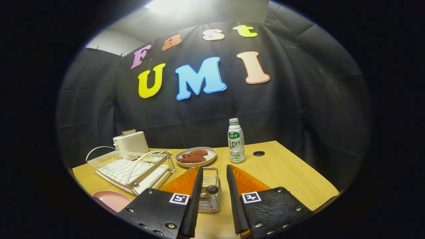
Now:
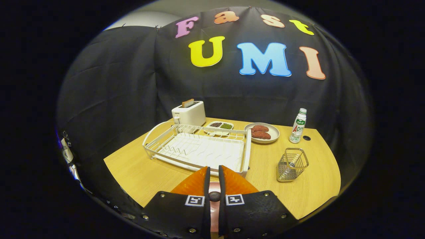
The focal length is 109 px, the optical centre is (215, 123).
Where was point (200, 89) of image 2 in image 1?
[145, 120]
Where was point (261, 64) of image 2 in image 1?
[195, 85]
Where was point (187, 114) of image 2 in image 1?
[122, 141]
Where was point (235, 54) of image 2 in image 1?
[174, 79]
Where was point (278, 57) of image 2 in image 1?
[212, 73]
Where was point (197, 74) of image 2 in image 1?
[142, 105]
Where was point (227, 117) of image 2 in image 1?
[169, 146]
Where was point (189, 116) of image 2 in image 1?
[125, 143]
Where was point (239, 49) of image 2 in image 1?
[177, 74]
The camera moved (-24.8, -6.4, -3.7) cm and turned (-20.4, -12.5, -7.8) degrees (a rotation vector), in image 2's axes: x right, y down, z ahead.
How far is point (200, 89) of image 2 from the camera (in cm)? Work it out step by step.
In image 1: (145, 120)
Lens distortion: too large to triangulate
Estimated depth ≈ 80.5 cm
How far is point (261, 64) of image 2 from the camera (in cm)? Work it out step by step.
In image 1: (195, 85)
Lens distortion: too large to triangulate
Estimated depth ≈ 56.5 cm
